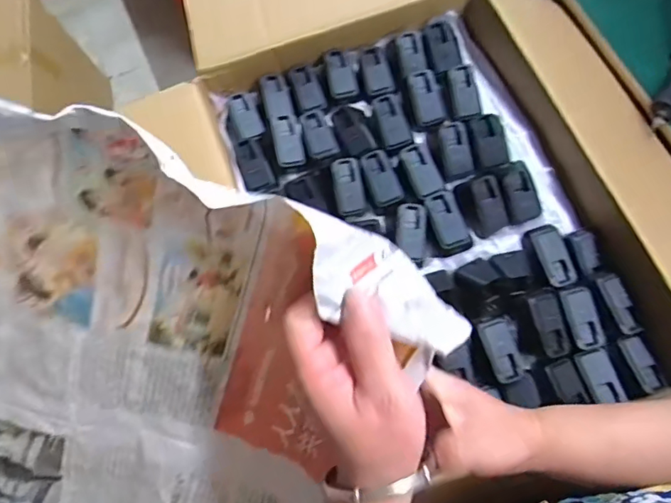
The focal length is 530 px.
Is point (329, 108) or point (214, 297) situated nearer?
point (214, 297)

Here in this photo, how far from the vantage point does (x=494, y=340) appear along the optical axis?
547 mm

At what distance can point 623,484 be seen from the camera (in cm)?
34.8

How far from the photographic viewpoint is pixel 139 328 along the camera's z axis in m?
0.350

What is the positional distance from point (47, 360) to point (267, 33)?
1.508 ft

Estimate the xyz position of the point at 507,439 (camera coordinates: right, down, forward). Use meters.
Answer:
(0.108, 0.118, 0.339)

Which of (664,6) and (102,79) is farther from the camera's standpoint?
(102,79)

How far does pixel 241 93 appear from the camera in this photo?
0.676 m

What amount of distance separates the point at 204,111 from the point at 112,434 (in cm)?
37.1

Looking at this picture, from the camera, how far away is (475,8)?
2.106ft

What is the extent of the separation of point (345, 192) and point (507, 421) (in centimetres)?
33.1

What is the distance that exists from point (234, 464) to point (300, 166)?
0.346m

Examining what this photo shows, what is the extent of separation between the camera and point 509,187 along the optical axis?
581mm

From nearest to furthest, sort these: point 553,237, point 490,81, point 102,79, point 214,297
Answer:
point 214,297
point 553,237
point 490,81
point 102,79

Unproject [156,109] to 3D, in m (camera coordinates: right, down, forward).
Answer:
(-0.202, -0.160, 0.598)

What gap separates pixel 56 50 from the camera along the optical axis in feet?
4.060

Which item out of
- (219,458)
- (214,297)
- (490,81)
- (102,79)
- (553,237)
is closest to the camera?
(214,297)

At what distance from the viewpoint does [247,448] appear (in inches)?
15.55

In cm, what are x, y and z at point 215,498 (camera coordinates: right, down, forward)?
(-9.1, 18.7, 41.3)

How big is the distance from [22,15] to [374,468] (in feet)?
4.001

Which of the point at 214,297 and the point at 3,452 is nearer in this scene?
the point at 214,297

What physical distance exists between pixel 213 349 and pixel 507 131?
17.28 inches

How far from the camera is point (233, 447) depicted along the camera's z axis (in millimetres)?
397
